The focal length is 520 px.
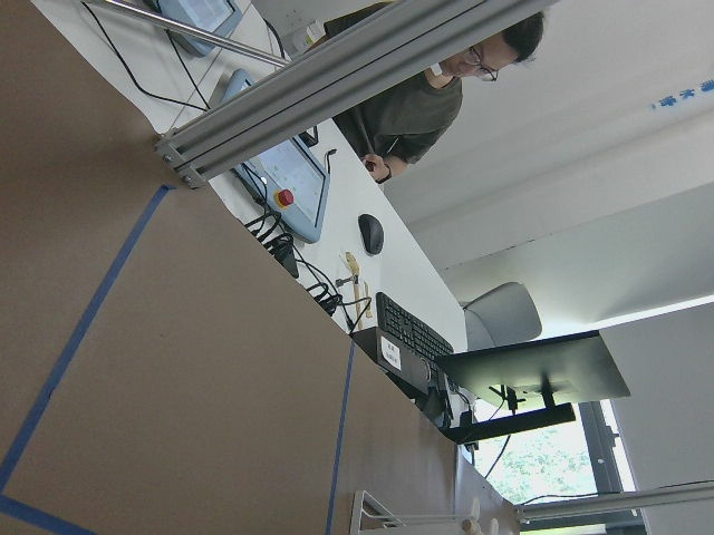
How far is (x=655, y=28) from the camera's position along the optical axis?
2.266 metres

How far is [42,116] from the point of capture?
18.73 inches

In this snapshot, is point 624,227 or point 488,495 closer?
point 488,495

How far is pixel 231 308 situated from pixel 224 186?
0.303 m

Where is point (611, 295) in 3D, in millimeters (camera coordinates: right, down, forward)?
(1249, 125, 2545)

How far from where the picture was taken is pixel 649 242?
2.270 meters

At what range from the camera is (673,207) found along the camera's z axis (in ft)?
6.936

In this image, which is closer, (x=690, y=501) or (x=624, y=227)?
(x=690, y=501)

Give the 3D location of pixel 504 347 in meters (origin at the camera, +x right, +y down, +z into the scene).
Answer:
(0.283, 0.148, 0.998)

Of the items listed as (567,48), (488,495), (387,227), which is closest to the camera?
(488,495)

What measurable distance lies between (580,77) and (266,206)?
83.64 inches

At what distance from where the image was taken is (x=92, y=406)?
432 millimetres

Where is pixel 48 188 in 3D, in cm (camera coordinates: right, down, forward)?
(-27.3, -7.2, 45.8)

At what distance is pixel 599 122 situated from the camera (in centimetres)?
232.9

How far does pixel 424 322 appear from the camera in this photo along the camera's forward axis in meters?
1.468

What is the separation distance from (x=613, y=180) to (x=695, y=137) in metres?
0.355

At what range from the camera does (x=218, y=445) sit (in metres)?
0.538

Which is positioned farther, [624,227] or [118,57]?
[624,227]

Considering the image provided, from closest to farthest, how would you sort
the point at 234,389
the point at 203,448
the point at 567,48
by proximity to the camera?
the point at 203,448, the point at 234,389, the point at 567,48

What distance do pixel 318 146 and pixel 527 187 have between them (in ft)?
5.199

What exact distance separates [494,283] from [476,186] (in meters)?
0.489

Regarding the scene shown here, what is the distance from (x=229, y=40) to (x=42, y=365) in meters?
0.677

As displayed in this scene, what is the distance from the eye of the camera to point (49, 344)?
1.366ft
